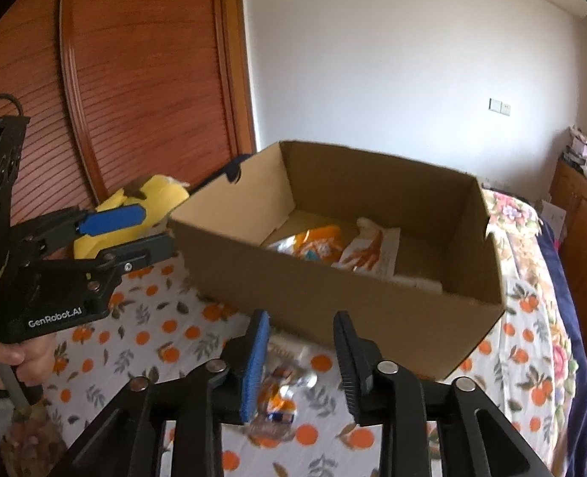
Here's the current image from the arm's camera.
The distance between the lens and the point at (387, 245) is 0.340 m.
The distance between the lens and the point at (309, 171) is 0.403 m.
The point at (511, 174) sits 1.401 m from the camera.
